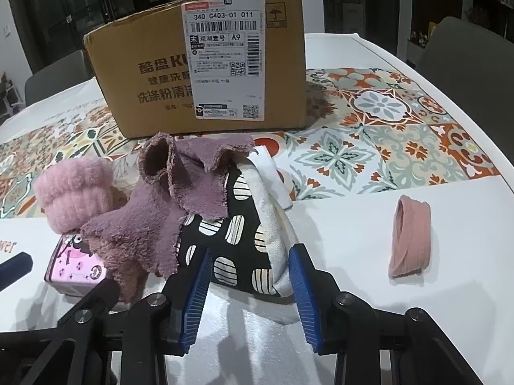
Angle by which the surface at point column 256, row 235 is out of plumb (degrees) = 55 deg
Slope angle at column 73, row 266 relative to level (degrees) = 4 deg
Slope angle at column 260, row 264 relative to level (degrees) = 51 deg
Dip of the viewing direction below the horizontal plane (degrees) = 47 deg
